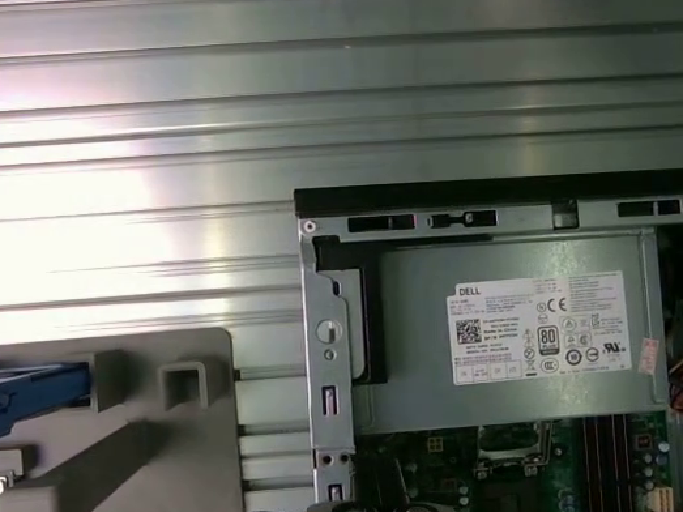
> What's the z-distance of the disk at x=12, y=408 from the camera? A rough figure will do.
24 cm.
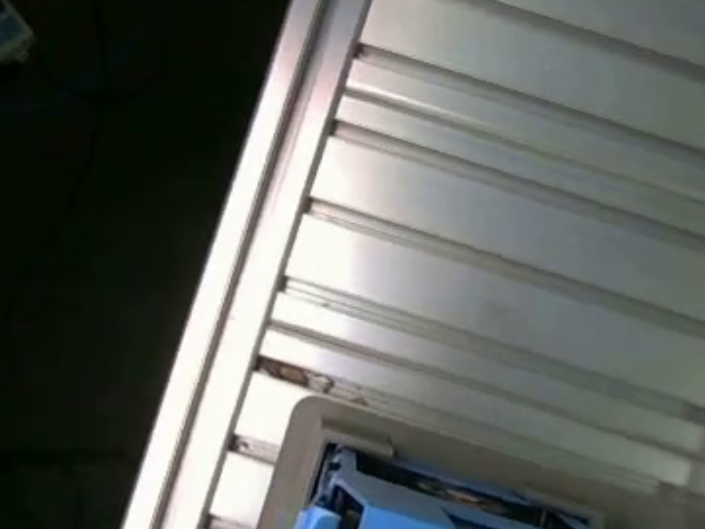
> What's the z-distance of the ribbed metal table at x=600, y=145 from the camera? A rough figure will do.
38 cm.
